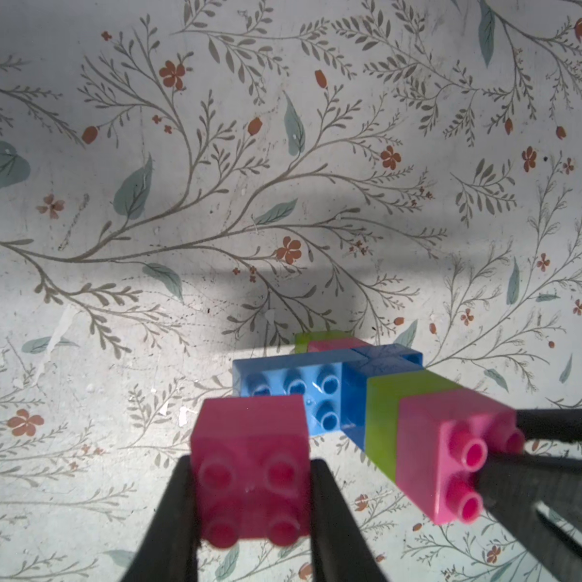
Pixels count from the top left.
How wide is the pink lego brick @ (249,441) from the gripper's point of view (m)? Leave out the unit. 0.029
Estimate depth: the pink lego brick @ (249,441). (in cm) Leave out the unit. 8.4
